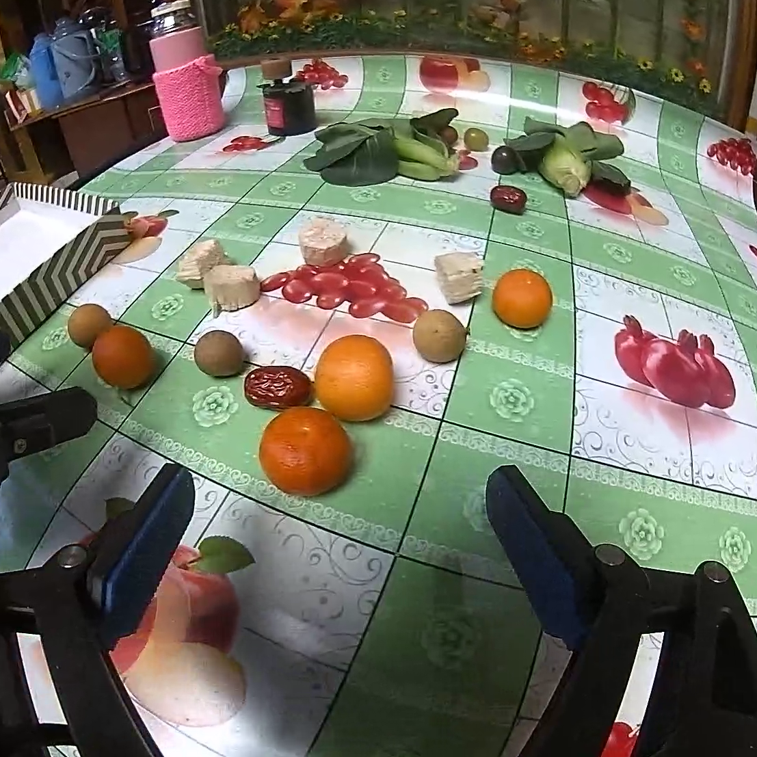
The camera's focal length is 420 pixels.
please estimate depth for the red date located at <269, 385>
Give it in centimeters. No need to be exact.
about 17cm
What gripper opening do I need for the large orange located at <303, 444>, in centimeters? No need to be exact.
about 3cm
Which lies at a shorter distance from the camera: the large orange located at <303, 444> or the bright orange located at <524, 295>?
the large orange
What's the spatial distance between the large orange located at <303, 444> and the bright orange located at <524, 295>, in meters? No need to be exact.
about 0.13m
